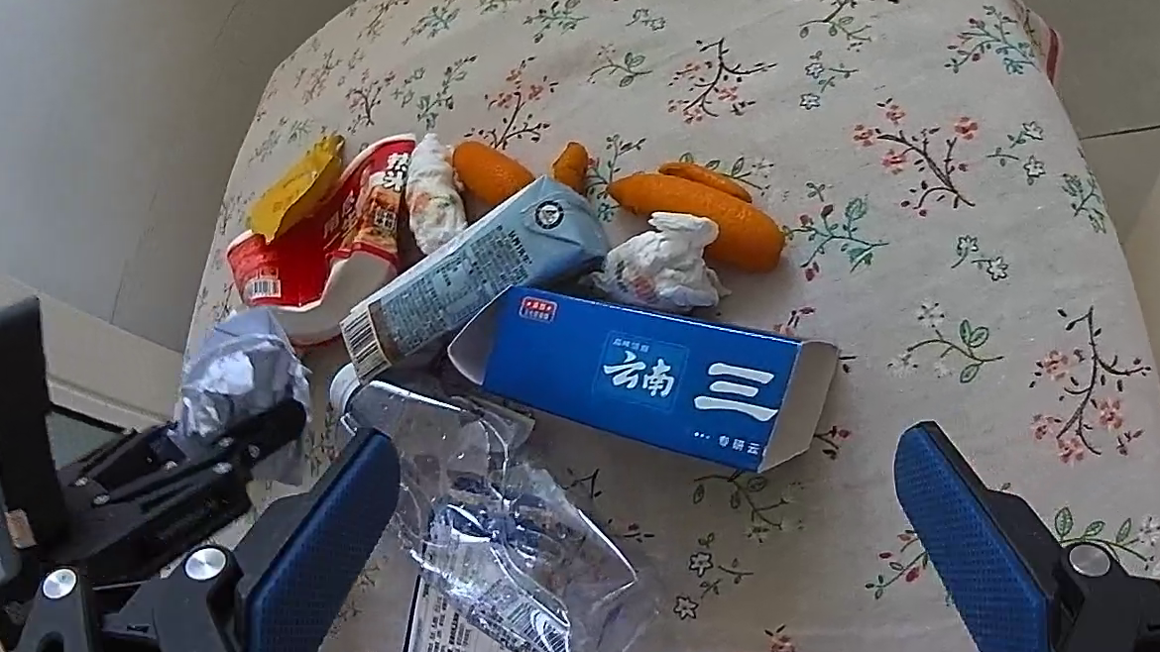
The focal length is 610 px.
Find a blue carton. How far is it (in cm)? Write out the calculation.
Pixel: (721, 393)
Edge pixels: (628, 437), (651, 312)
Apparent size = sqrt((651 - 628)^2 + (437 - 312)^2) = 127 px
True size ≈ 3.9 cm
Depth = focal length * true size / apparent size = 610 * 3.9 / 127 = 18.7 cm
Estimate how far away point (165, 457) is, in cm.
20.6
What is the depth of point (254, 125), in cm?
48.4
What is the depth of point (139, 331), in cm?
46.4
